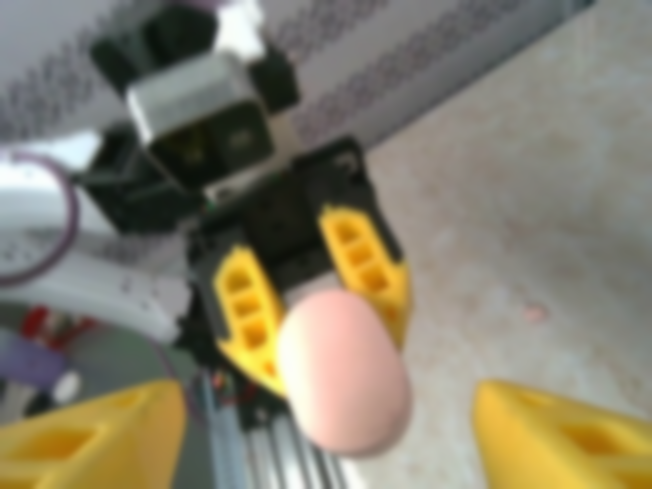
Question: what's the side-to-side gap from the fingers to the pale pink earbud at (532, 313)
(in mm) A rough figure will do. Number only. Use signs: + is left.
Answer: -217

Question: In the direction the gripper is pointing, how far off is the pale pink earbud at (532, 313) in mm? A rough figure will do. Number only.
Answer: 278

